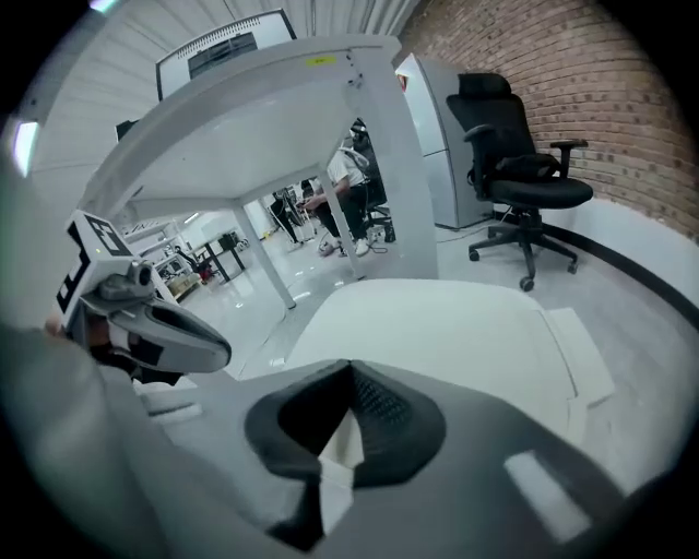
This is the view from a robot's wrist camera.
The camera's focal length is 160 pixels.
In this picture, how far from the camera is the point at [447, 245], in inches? 44.2 inches
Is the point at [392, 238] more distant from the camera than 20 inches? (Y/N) Y
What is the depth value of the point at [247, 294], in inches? 62.4 inches
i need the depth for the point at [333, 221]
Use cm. 170.9 centimeters
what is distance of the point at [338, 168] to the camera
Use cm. 124.6 centimeters
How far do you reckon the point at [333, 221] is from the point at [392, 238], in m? 0.658 meters
